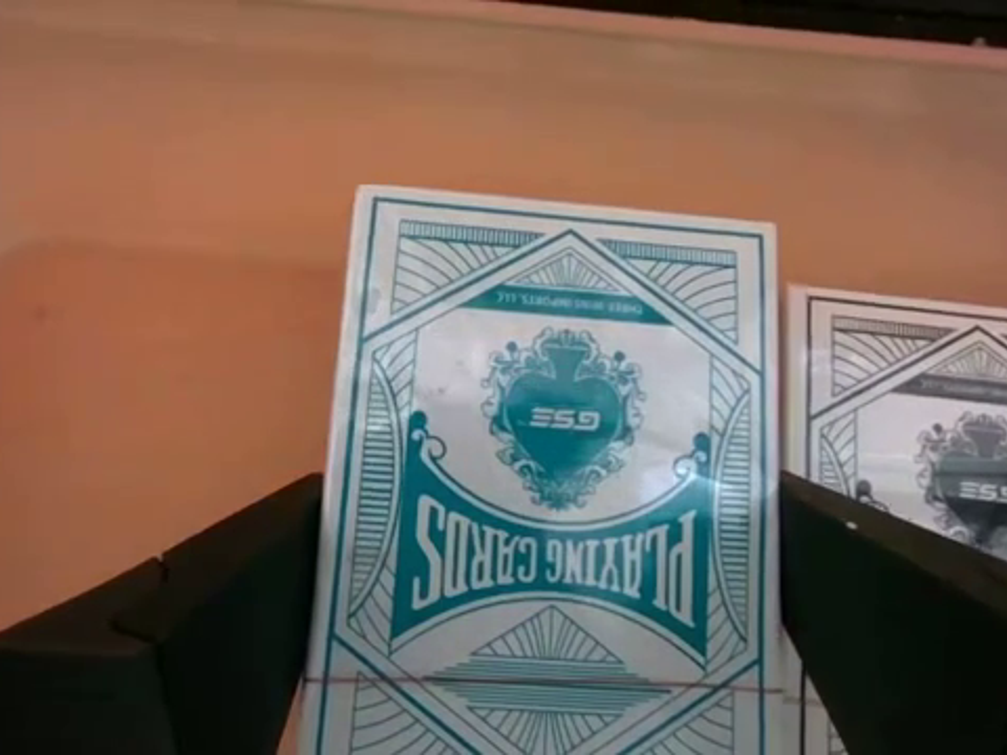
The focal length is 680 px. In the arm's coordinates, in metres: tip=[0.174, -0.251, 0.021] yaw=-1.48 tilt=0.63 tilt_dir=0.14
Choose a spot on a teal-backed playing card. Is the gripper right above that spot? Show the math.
Teal-backed playing card: at (567, 472)
Spot straight below the gripper: (540, 498)
Error right in the picture ≈ 0.003 m
Error up in the picture ≈ 0.002 m
Picture right, in the arm's axes = (cos(yaw), sin(yaw)) = (cos(-1.48), sin(-1.48)) = (0.091, -0.996)
Picture up, in the arm's axes = (-sin(yaw), cos(yaw)) = (0.996, 0.091)
Move = error right * picture right + error up * picture up = 0.003 * (0.091, -0.996) + 0.002 * (0.996, 0.091) = (0.002, -0.003) m
Goal = tip + move = (0.174, -0.251) + (0.002, -0.003) = (0.176, -0.254) m
Length of the move = sqrt(0.002^2 + (-0.003)^2) = 0.004 m
Lined up (within 0.02 m)? 0.004 < 0.02, so yes
